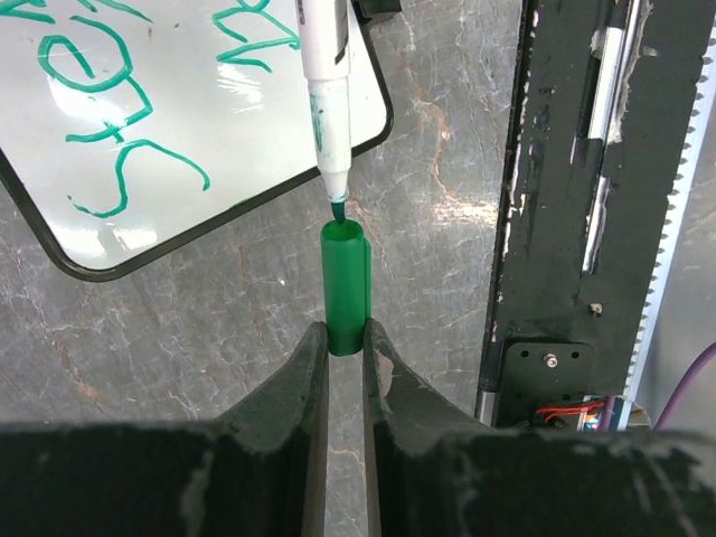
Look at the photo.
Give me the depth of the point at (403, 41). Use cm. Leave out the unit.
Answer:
31.5
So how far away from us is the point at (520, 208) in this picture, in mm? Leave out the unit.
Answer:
353
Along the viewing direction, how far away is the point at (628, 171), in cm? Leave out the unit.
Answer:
34.0
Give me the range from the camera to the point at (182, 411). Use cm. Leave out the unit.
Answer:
41.5
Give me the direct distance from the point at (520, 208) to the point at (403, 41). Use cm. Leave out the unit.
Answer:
14.2
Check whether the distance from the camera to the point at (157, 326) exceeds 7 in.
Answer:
yep
